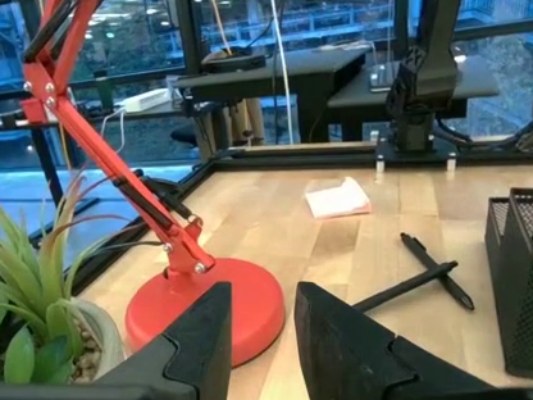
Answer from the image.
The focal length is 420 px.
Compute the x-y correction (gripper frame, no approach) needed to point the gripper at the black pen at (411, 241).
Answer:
To center the black pen at (411, 241) on the tool axis, the gripper moves 0.202 meters to the right and 0.116 meters down.
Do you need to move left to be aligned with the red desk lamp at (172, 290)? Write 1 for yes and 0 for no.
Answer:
1
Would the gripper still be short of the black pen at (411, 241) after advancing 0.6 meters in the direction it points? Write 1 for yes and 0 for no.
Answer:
0
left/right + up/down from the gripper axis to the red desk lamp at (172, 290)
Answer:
Go 0.060 meters to the left and 0.135 meters down.
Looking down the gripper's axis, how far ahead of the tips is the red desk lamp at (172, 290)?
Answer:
0.260 meters or so.
